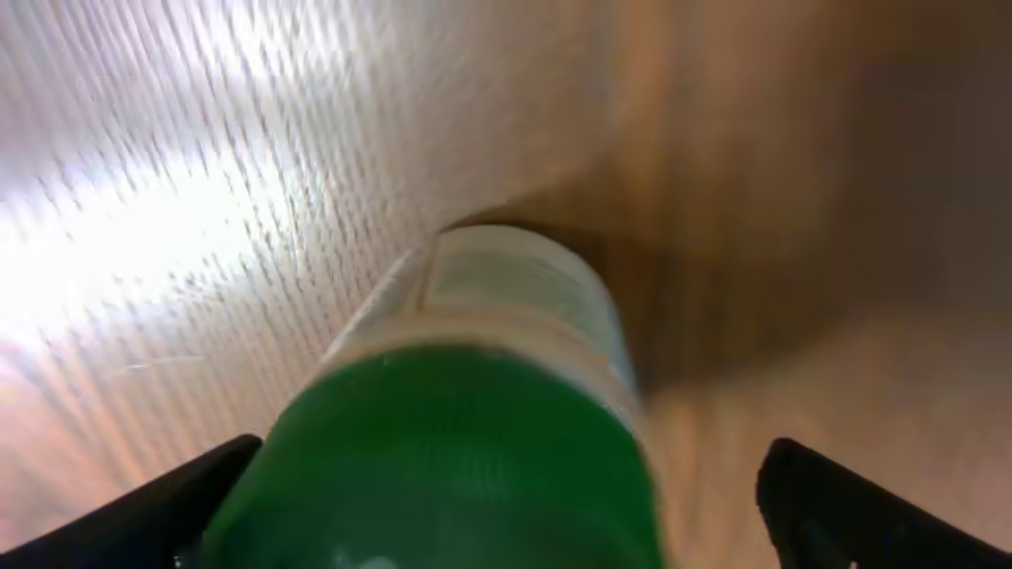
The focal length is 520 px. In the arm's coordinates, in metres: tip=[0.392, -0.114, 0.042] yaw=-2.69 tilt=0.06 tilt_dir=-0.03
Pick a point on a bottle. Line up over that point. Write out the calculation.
Bottle: at (473, 413)
Going straight down, the gripper lands at: (515, 330)
Gap right in the image ≈ -0.003 m
Gap up in the image ≈ 0.026 m, ignoring height (the point only appears below the landing spot because of the viewpoint)
Image right, in the arm's axes = (cos(yaw), sin(yaw)) = (cos(-2.69), sin(-2.69)) = (-0.900, -0.436)
Image up, in the arm's axes = (-sin(yaw), cos(yaw)) = (0.436, -0.900)
Move = gap right * image right + gap up * image up = -0.003 * (-0.900, -0.436) + 0.026 * (0.436, -0.900) = (0.014, -0.022) m
New position = tip + move = (0.392, -0.114) + (0.014, -0.022) = (0.406, -0.136) m
Length of the move = sqrt(0.014^2 + (-0.022)^2) = 0.026 m
Lined up before the move (within 0.02 m)? 0.026 >= 0.02, so no
